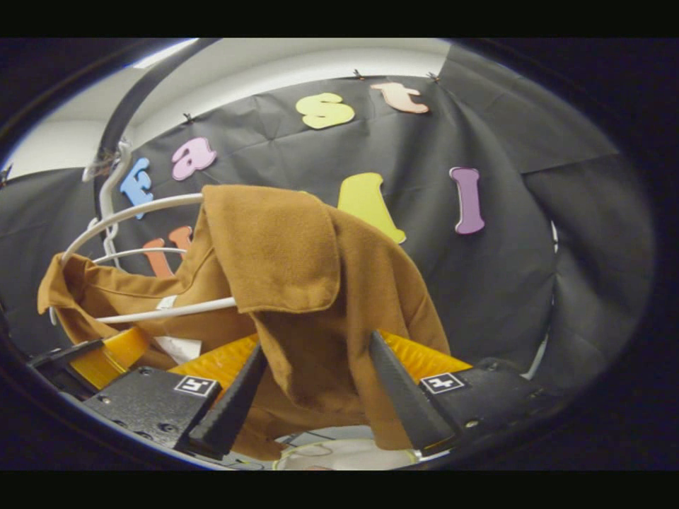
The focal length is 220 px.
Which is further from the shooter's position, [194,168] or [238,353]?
[194,168]

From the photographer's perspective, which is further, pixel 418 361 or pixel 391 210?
pixel 391 210

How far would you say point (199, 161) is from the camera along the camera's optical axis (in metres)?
0.558

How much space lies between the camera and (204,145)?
1.813 feet

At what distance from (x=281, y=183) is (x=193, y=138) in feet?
1.486

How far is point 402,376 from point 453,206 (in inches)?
26.87

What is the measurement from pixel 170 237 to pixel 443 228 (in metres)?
0.922

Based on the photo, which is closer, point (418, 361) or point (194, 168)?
point (418, 361)

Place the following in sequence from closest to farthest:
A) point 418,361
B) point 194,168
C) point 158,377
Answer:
point 158,377, point 418,361, point 194,168

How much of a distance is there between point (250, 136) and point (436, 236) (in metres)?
0.748

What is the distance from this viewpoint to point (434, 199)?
2.030 ft

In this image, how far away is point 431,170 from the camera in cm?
59.6

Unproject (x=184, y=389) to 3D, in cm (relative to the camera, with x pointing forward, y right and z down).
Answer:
(5.1, -6.2, 6.2)

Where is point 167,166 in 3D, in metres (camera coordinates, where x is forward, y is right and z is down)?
(0.511, -0.609, -0.399)

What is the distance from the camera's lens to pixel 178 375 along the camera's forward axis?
2.34 inches

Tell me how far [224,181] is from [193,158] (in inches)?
7.39

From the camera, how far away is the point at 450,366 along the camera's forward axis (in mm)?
88

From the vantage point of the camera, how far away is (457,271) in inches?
26.69

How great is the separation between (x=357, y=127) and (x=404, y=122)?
0.164 metres

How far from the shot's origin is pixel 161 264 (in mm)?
541

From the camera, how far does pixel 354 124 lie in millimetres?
569

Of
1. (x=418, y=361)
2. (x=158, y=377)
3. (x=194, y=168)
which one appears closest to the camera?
(x=158, y=377)

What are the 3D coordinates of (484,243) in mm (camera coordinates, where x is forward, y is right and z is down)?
(636, 535, -59)
